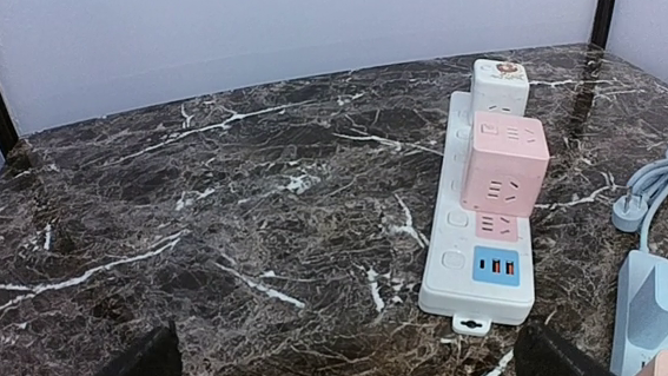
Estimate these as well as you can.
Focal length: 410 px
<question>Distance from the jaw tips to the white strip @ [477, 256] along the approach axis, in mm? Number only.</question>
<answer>150</answer>
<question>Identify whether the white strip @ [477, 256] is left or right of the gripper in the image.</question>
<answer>right</answer>
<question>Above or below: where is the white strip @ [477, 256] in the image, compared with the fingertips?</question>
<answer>above</answer>
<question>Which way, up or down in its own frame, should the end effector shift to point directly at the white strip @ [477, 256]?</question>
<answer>down</answer>
